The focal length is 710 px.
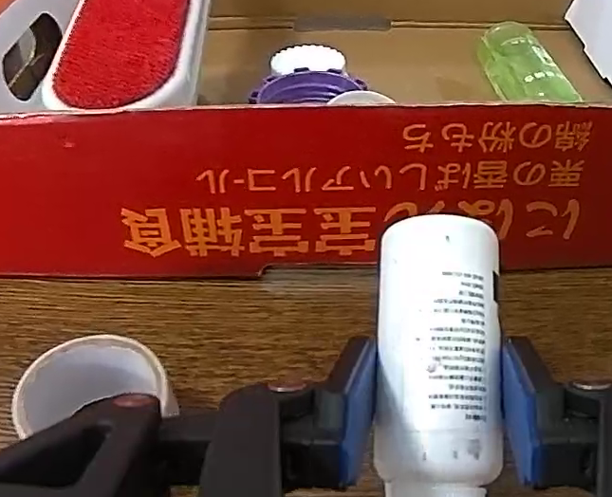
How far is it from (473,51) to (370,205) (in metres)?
0.204

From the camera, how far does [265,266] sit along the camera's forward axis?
24.9 centimetres

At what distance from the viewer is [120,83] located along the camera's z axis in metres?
0.232

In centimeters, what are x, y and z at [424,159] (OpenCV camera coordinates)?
(3.6, -2.7, 21.5)

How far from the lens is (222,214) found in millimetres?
232

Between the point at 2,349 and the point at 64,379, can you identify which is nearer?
the point at 64,379

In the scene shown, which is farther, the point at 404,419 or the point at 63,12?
the point at 63,12

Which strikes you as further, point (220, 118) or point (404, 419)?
point (220, 118)

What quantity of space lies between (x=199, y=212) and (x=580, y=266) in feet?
0.447

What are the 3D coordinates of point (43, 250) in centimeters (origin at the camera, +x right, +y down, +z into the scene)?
(-9.6, 0.2, 24.7)

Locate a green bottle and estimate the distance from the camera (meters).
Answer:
(529, 64), 0.309 meters

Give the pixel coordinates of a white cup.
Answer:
(90,378)

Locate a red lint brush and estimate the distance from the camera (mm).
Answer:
[131,27], 256 mm

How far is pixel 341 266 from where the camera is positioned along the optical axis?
0.256 meters

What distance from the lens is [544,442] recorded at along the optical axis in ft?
0.313

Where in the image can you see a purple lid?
(293, 90)

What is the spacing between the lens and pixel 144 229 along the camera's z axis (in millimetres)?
238

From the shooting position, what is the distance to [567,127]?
0.205 metres

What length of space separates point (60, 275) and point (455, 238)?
0.559 ft

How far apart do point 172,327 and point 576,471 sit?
6.55 inches

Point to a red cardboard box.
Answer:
[342,193]

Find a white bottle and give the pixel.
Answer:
(439,344)

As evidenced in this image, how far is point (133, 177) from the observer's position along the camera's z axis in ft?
0.729
